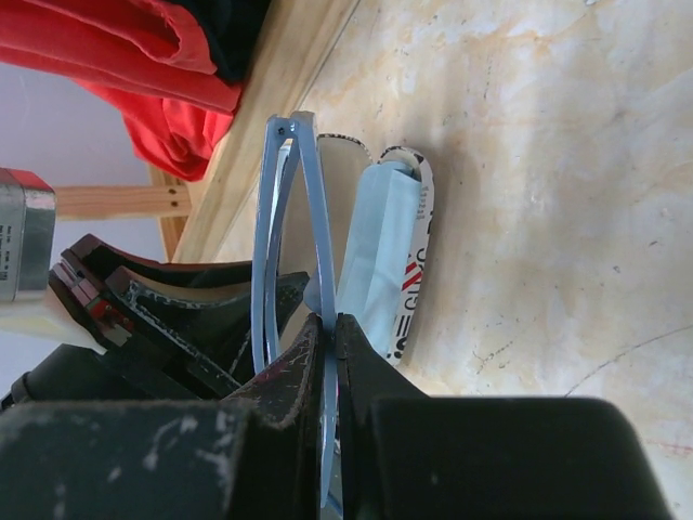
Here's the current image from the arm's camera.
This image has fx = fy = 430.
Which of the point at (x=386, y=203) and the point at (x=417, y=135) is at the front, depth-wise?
The point at (x=386, y=203).
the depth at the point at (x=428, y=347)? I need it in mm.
Approximately 268 mm.
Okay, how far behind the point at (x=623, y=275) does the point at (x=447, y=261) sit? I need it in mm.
Approximately 77 mm.
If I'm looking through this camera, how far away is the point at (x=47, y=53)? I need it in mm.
Approximately 205 mm.
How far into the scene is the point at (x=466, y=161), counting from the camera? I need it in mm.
Approximately 229 mm.
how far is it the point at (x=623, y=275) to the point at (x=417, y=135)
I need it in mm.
Approximately 138 mm.
